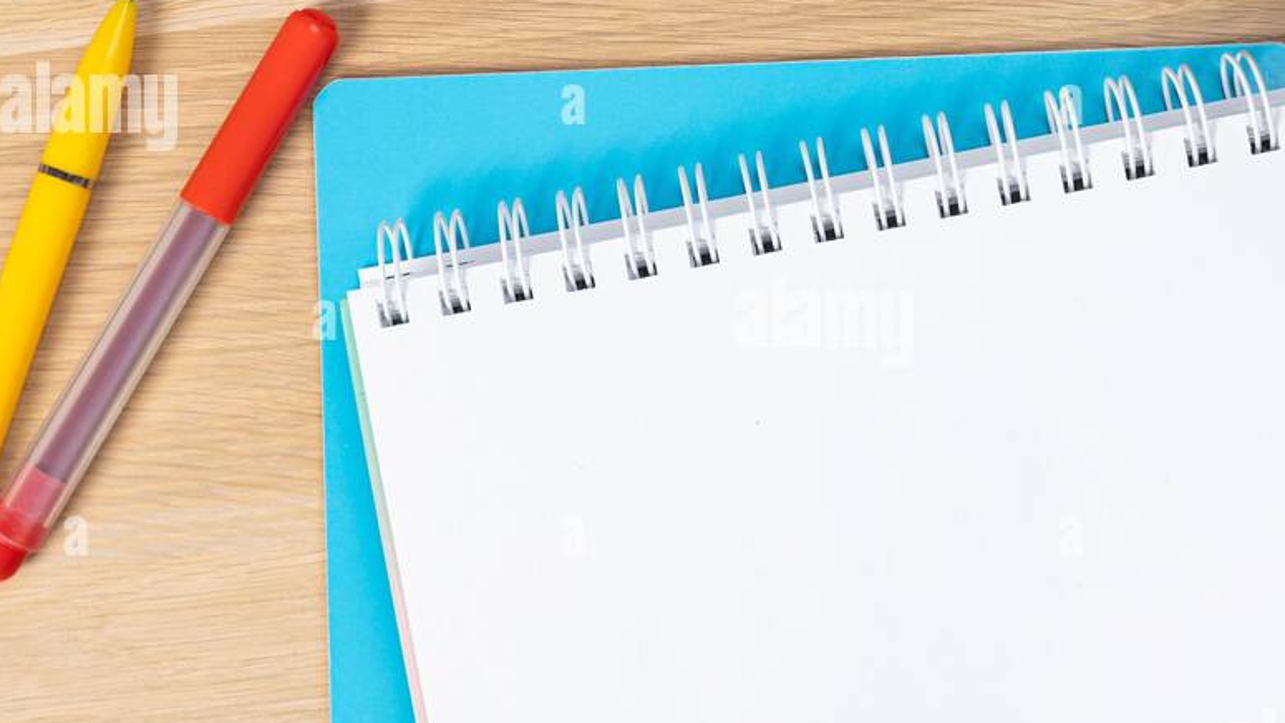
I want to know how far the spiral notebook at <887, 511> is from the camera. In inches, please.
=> The camera is 15.0 in from the spiral notebook at <887, 511>.
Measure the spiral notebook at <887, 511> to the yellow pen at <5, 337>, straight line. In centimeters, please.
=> About 18.8 cm apart.
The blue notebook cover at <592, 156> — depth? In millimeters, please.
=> It's about 396 mm away.
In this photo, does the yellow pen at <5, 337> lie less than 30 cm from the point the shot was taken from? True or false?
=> False.
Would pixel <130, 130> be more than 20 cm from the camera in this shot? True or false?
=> True.
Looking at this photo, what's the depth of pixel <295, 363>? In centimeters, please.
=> It's 39.5 cm away.
